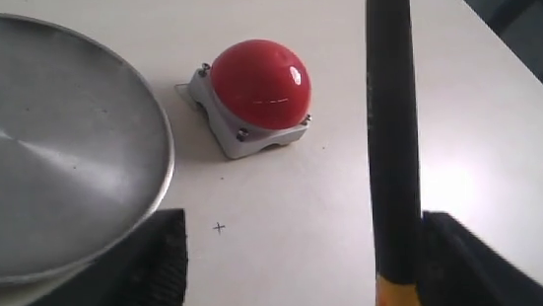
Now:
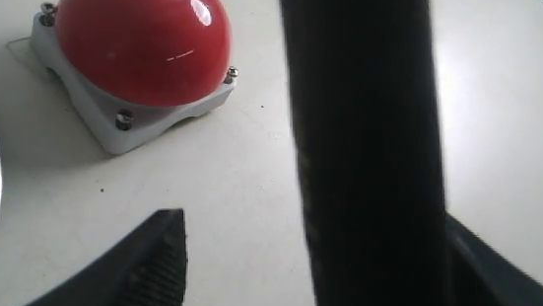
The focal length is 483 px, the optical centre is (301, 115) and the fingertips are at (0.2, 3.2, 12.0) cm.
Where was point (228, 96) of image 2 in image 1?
[302, 134]
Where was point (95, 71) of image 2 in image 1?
[230, 102]
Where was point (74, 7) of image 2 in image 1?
[222, 64]
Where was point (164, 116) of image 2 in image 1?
[264, 137]
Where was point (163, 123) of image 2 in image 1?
[262, 142]
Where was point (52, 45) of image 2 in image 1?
[204, 86]
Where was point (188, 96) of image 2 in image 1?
[281, 125]
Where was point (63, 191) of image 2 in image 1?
[201, 174]
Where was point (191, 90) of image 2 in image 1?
[283, 122]
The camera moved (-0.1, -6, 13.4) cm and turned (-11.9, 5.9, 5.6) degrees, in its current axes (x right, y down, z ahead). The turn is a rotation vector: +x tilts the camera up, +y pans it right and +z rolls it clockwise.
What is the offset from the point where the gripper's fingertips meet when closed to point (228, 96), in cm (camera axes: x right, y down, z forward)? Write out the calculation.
In image 1: (302, 134)
Lens distortion: small
Corrected for the turn = (302, 134) rotated by (11.9, -5.9, -5.6) degrees = (249, 35)
Parallax in y = 35 - 96 = -61 px
Pixels from centre = 35 - 115 = -80 px
Depth = (focal length * move down - pixels from centre * move ahead) / parallax = (483 * (-6) - (-80) * 13.4) / (-61) = (-2898 - (-1072)) / (-61) = -1826 / (-61) = 29.9 cm
Right of the camera = (x - centre x) * depth / focal length = (228 - 301) * 29.9 / 483 = -4.5 cm
Down from the camera = (y - centre y) * depth / focal length = (96 - 115) * 29.9 / 483 = -1.2 cm
From the fingertips = (right, down, depth) - fingertips = (-4.5, -1.2, 29.9) - (0.2, 3.2, 12.0) = (-4.7, -4.4, 17.9) cm
If I closed now, would that point be between the fingertips? no
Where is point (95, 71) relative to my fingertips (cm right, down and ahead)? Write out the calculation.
In image 1: (230, 102)
Lens distortion: small
Corrected for the turn = (230, 102) rotated by (11.9, -5.9, -5.6) degrees = (169, 8)
Parallax in x = 169 - 95 = 74 px
Pixels from centre = 169 - 301 = -132 px
Depth = (focal length * move right - pixels from centre * move ahead) / parallax = (483 * (-0.1) - (-132) * 13.4) / 74 = (-48.3 - (-1768.8)) / 74 = 1720.5 / 74 = 23.2 cm
Right of the camera = (x - centre x) * depth / focal length = (95 - 301) * 23.2 / 483 = -9.9 cm
Down from the camera = (y - centre y) * depth / focal length = (71 - 115) * 23.2 / 483 = -2.1 cm
From the fingertips = (right, down, depth) - fingertips = (-9.9, -2.1, 23.2) - (0.2, 3.2, 12.0) = (-10.1, -5.3, 11.2) cm
If I closed now, would that point be between the fingertips? no
